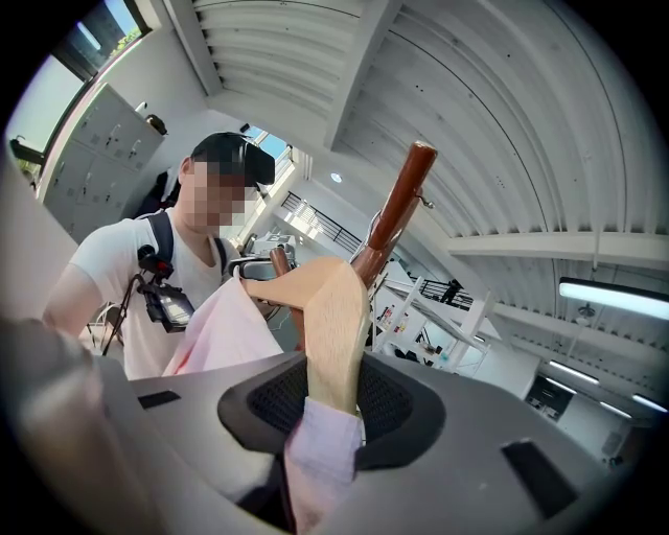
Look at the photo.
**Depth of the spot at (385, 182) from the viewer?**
161.7 cm.

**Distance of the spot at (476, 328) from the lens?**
217.4 cm.

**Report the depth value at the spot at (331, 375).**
8.5 cm.

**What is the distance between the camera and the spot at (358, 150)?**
147.0 cm.

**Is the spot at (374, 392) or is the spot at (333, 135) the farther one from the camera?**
The spot at (333, 135).

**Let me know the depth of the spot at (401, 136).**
103.3 cm.

